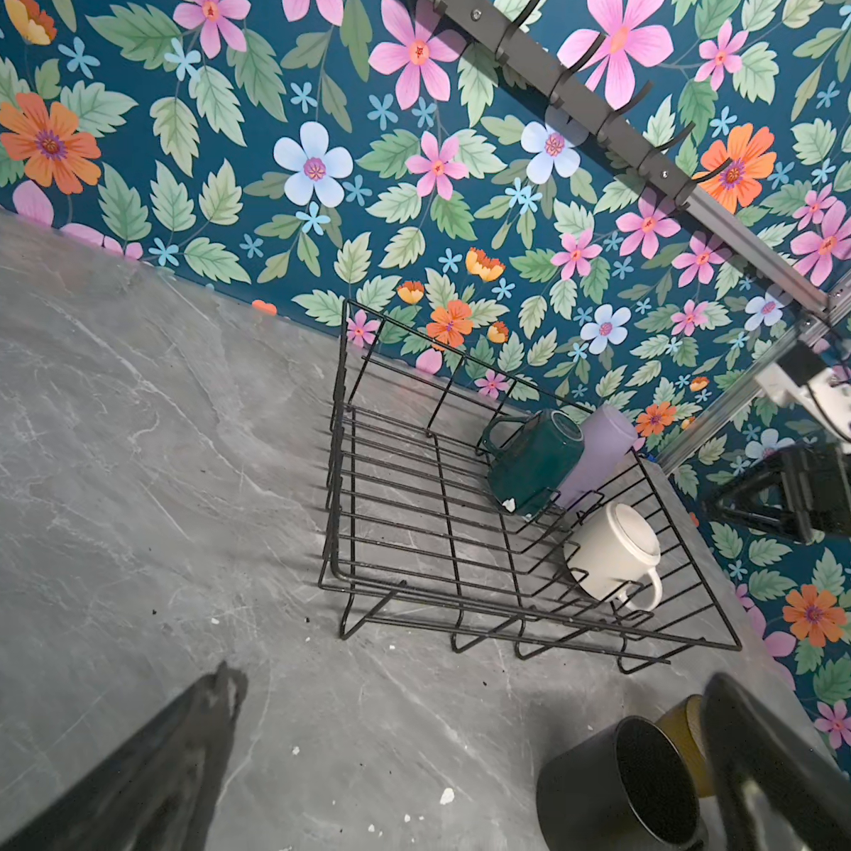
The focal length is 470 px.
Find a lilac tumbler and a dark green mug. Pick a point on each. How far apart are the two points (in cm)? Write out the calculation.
Lilac tumbler: at (607, 432), depth ≈ 60.3 cm
Dark green mug: at (536, 458), depth ≈ 55.0 cm
Difference across the image ≈ 10.2 cm
Depth difference = 60.3 − 55.0 = 5.3 cm
Straight-line distance = √(difference across the image² + depth difference²) = √(10.2² + 5.3²) = 11.5 cm
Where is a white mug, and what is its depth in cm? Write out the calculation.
Location: (612, 551)
Edges: (583, 589), (656, 537)
Span in pixels = √((656 − 583)² + (589 − 537)²) = 90 px
Real span ≈ 10.1 cm
Depth = focal length × real span ÷ span in pixels = 470 × 10.1 ÷ 90 = 52.7 cm
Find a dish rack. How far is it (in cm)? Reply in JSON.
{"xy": [436, 562], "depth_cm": 50.5}
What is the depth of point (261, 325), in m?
0.609
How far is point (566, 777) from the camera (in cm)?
37.6
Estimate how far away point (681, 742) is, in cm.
43.0
